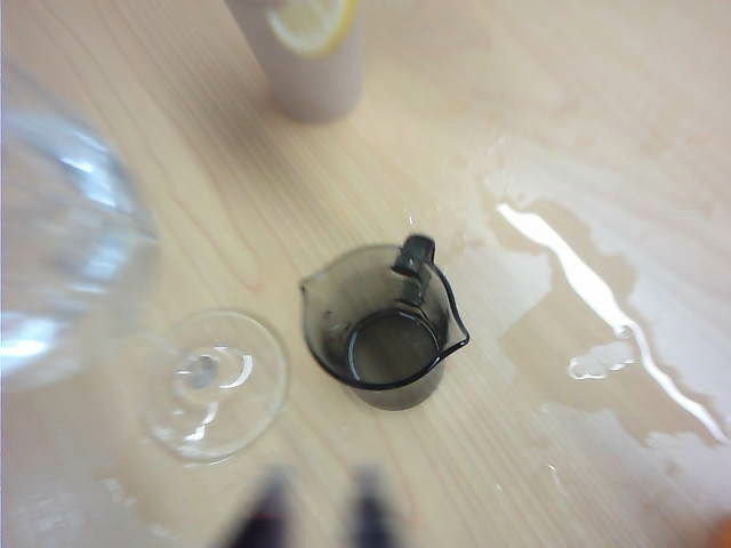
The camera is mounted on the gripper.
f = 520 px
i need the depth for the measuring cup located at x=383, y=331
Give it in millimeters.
It's 253 mm away.
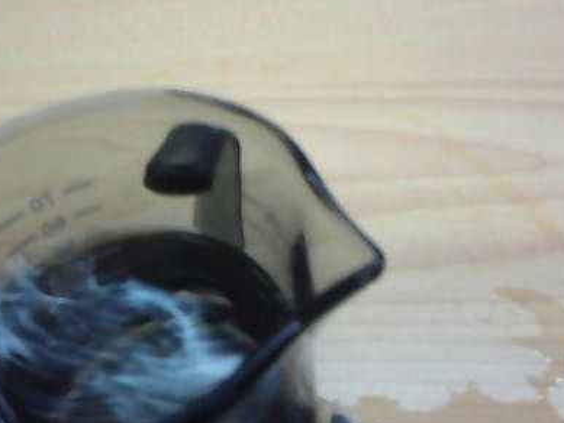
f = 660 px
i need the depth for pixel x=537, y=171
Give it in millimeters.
It's 163 mm away.
